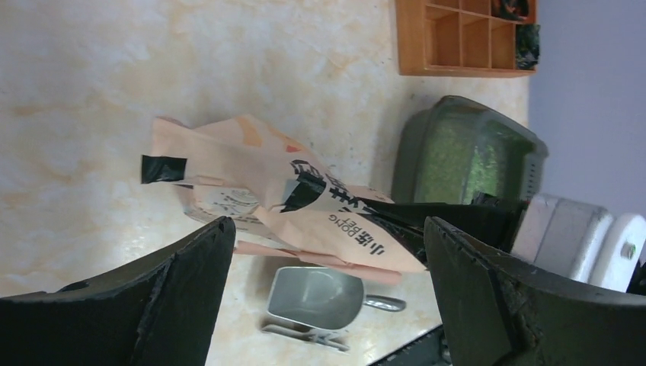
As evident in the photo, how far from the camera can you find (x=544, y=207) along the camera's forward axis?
4.74 inches

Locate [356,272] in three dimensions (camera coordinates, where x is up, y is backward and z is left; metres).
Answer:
(-0.087, -0.320, -0.027)

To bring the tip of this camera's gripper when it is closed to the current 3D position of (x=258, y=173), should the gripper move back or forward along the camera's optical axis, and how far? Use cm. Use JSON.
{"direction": "forward", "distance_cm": 6.2}

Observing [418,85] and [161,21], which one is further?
[418,85]

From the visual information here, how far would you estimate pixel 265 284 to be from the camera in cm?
40.0

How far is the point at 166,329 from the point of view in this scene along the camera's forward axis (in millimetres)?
87

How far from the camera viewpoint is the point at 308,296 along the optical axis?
1.433 ft

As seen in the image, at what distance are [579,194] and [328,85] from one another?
0.678m

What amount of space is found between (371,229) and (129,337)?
23.1cm

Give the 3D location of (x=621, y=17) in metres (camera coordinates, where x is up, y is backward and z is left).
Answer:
(0.331, -0.652, -0.585)

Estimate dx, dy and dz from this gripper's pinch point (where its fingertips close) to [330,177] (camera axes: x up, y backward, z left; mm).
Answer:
(24, -91, -1)

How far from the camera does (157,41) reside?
312mm

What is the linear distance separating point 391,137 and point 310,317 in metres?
0.282

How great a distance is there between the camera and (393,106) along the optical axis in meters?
0.499

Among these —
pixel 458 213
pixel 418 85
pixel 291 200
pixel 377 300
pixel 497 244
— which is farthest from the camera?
pixel 418 85

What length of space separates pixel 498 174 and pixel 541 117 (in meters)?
0.270

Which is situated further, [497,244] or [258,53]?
[258,53]

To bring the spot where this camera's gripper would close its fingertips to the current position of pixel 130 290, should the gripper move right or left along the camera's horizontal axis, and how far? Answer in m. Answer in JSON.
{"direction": "left", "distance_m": 0.043}

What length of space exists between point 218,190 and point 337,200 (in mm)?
81

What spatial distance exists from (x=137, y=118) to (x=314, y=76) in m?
0.208

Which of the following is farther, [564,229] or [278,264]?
[278,264]

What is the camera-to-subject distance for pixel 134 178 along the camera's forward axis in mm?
311

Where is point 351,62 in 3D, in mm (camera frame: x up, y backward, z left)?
(163, -447, -31)

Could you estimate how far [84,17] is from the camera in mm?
279

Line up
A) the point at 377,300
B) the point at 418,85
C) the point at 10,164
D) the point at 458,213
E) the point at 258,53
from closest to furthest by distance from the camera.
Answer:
the point at 458,213, the point at 10,164, the point at 258,53, the point at 377,300, the point at 418,85

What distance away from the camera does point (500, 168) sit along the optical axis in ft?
2.093

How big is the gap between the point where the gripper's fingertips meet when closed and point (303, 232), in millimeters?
144
